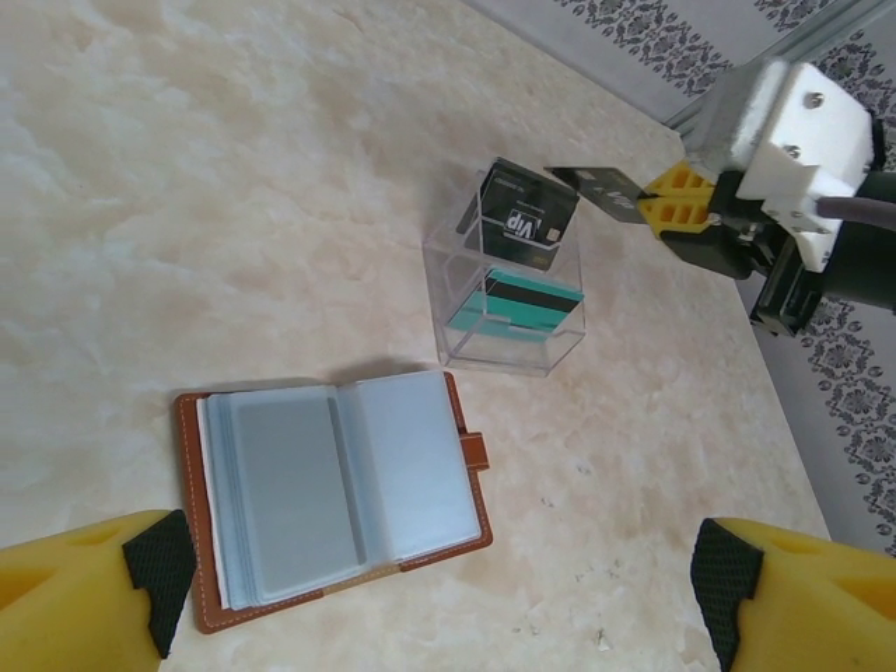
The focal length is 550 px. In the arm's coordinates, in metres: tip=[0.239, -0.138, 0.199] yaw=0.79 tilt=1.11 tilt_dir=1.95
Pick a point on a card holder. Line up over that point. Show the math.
Card holder: pixel (213, 616)
Where the gripper would land: (155, 599)
Offset right in the image: about 0.023 m
Offset up in the image: about -0.006 m
Image right, in the arm's axes = (cos(yaw), sin(yaw)) = (cos(0.79), sin(0.79)) = (0.704, 0.710)
Image up, in the arm's axes = (-sin(yaw), cos(yaw)) = (-0.710, 0.704)
Move = offset right * image right + offset up * image up = 0.023 * (0.704, 0.710) + (-0.006) * (-0.710, 0.704) = (0.020, 0.012) m
Goal = tip + move = (0.239, -0.138) + (0.020, 0.012) = (0.259, -0.126) m
Length of the move = sqrt(0.020^2 + 0.012^2) = 0.023 m
Lined up before the move (within 0.02 m)? 0.023 >= 0.02, so no
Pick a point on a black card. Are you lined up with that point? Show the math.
Black card: pixel (623, 192)
Where the gripper would land: (155, 599)
Offset right in the image: about 0.169 m
Offset up in the image: about 0.217 m
Image right, in the arm's axes = (cos(yaw), sin(yaw)) = (cos(0.79), sin(0.79)) = (0.704, 0.710)
Image up, in the arm's axes = (-sin(yaw), cos(yaw)) = (-0.710, 0.704)
Move = offset right * image right + offset up * image up = 0.169 * (0.704, 0.710) + 0.217 * (-0.710, 0.704) = (-0.035, 0.273) m
Goal = tip + move = (0.239, -0.138) + (-0.035, 0.273) = (0.204, 0.135) m
Length of the move = sqrt((-0.035)^2 + 0.273^2) = 0.275 m
Lined up (within 0.02 m)? 0.275 >= 0.02, so no
